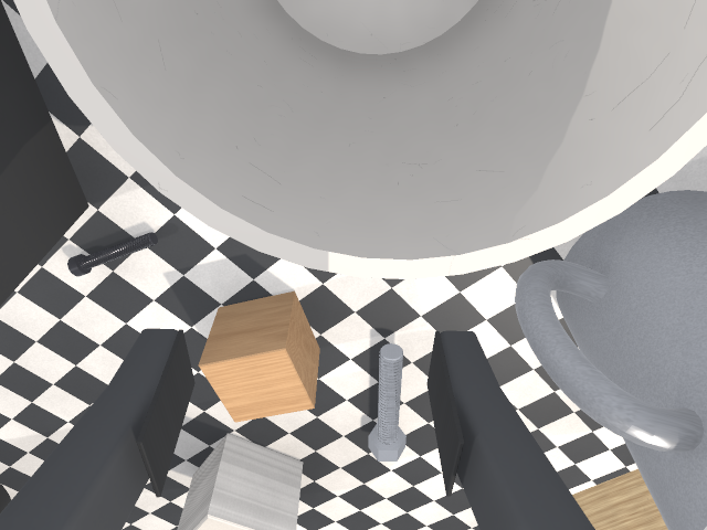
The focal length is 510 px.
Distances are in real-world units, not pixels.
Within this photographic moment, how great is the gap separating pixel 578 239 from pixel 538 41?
11.0 centimetres

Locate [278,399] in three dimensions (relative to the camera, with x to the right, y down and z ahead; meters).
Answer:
(-0.028, 0.050, 0.191)

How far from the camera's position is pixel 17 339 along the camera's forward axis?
22.0cm

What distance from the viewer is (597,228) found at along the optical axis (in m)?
0.182

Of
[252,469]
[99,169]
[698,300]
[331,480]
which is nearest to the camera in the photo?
[698,300]

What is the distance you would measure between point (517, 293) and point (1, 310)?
0.203 meters

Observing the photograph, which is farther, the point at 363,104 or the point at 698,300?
the point at 698,300

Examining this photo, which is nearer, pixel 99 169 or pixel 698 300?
pixel 698 300

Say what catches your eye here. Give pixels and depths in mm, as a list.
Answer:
- mug (635, 340): 148 mm
- bolt (109, 254): 187 mm
- block (243, 489): 238 mm
- cube (262, 358): 179 mm

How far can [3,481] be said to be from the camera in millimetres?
283

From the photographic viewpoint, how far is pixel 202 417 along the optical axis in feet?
0.818

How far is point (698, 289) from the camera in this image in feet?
0.461

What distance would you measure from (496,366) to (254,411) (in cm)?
10.6

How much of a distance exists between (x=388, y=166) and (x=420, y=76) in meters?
0.049

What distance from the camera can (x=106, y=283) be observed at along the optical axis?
0.202 metres

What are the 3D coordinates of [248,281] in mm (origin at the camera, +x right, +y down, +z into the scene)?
(-41, 6, 201)

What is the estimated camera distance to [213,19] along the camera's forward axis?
90mm

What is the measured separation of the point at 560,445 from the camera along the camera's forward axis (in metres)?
0.259
